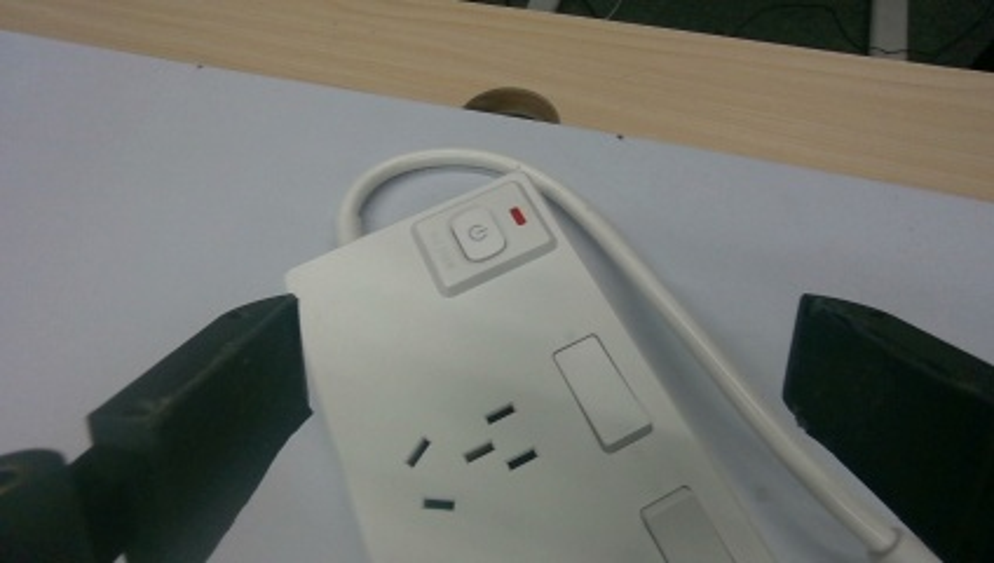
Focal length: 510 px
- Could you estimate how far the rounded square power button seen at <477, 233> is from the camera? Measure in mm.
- Along the camera's viewing axis, the rounded square power button seen at <477, 233> is 155 mm out.
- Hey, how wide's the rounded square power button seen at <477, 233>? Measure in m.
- To fit around the rounded square power button seen at <477, 233>, the fingers should spread 0.012 m.
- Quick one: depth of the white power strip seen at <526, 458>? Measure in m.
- In camera coordinates, the white power strip seen at <526, 458> has a depth of 0.127 m.
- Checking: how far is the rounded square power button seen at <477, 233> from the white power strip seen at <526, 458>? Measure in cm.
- In the real scene, the rounded square power button seen at <477, 233> and the white power strip seen at <526, 458> are separated by 6.7 cm, point to point.
